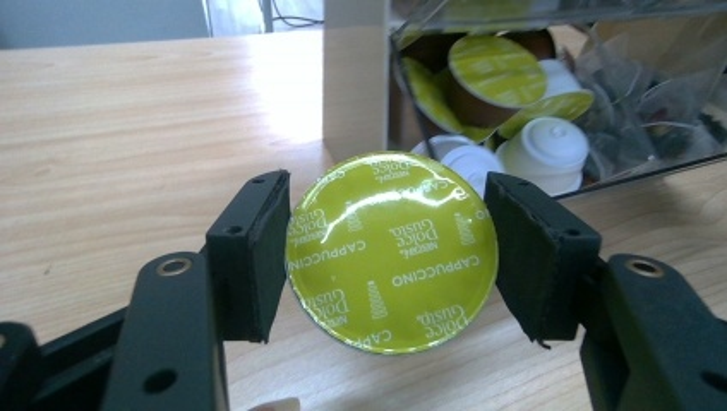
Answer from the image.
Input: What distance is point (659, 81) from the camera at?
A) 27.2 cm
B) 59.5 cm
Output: A
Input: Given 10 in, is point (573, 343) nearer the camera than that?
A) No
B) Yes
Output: B
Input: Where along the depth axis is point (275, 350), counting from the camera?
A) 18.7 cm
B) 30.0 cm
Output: A
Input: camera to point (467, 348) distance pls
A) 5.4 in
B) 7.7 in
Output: B
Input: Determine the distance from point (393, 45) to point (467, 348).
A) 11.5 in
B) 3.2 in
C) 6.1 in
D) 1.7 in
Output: C
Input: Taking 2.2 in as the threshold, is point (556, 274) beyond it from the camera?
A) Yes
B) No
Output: A
